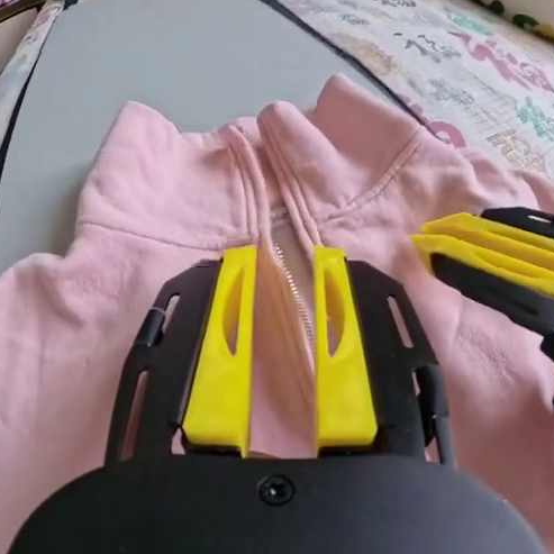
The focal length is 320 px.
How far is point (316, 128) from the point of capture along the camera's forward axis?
247 millimetres

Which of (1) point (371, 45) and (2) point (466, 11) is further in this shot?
(2) point (466, 11)

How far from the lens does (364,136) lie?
0.804 ft

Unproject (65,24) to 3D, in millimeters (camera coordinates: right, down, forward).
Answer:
(-526, -592, 503)

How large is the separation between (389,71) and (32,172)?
0.494m

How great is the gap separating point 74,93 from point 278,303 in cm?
42.9

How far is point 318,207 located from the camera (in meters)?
0.229

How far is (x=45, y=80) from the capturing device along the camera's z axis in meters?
0.379

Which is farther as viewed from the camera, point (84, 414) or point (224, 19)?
point (224, 19)

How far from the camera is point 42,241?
0.242 m

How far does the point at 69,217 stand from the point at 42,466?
0.210 metres

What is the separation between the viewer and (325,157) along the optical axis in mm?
239

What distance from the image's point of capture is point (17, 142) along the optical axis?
0.310m

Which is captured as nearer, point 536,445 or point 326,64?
point 536,445

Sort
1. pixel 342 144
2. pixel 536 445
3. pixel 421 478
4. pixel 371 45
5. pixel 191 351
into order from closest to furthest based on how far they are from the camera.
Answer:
pixel 421 478 → pixel 191 351 → pixel 536 445 → pixel 342 144 → pixel 371 45

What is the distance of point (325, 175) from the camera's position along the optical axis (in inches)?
9.25

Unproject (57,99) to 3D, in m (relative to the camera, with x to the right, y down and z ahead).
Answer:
(-0.324, -0.248, 0.348)

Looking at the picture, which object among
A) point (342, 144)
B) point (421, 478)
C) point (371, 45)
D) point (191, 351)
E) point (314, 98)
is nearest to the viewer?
point (421, 478)

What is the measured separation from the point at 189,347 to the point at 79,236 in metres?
0.155

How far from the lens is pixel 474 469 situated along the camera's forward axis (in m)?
0.158

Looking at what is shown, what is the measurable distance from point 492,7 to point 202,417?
1.324 meters

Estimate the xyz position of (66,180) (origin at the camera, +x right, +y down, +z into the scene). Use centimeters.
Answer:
(-21.9, -9.4, 27.5)

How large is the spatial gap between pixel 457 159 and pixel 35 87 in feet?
2.021
